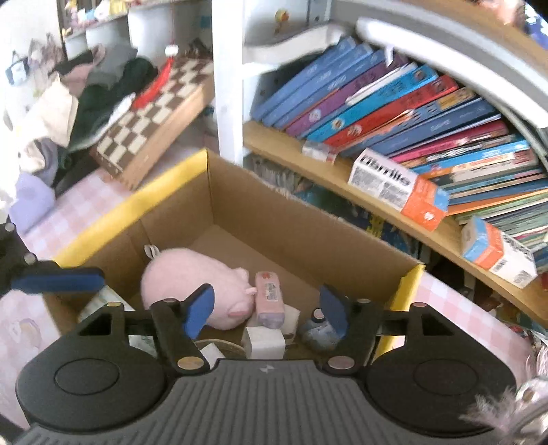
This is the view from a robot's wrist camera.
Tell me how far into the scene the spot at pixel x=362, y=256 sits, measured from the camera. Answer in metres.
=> About 0.204 metres.
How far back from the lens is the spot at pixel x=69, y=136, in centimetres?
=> The camera is 35.7 centimetres from the spot at pixel x=69, y=136.
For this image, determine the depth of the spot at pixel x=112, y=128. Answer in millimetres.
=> Looks like 398 millimetres.
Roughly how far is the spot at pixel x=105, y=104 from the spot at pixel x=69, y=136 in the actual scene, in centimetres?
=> That's roughly 10.5 centimetres.
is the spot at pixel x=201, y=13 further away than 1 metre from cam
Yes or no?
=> no
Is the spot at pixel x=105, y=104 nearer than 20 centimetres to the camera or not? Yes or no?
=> no
